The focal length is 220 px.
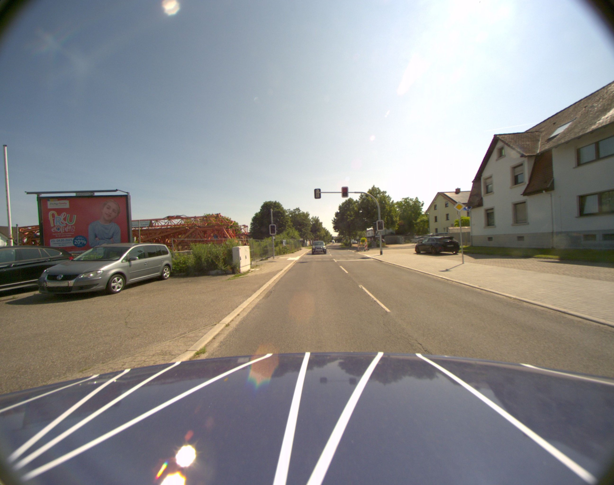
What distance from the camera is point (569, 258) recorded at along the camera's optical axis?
11.4m

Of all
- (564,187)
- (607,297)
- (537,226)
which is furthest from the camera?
(537,226)

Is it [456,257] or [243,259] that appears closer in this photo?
[243,259]

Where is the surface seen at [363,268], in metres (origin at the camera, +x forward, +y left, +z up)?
(13.17, -3.41, -1.43)

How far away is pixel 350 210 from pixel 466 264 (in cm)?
4123

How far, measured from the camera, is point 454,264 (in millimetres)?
12548

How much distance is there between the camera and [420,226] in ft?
187

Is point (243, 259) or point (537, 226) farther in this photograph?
point (537, 226)

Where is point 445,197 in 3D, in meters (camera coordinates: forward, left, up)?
(45.87, -29.17, 10.08)

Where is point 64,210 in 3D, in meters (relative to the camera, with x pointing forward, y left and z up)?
(10.14, 11.46, 1.63)

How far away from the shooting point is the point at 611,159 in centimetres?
1178

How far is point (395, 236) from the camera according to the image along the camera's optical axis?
2467 inches

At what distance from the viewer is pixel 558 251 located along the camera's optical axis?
47.0 ft

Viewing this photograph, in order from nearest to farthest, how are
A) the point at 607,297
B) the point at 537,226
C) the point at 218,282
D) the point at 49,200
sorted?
the point at 607,297, the point at 218,282, the point at 49,200, the point at 537,226

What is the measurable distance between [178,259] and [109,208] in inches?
156

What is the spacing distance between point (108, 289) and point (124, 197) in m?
5.85

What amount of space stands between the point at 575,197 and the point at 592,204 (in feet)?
2.73

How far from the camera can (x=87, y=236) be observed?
33.7 ft

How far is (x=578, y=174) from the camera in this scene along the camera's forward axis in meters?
13.0

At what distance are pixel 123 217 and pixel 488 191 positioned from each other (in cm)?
2853

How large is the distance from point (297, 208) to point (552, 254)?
6835 centimetres

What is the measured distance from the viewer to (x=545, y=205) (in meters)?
15.1

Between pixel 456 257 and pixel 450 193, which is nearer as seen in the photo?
pixel 456 257
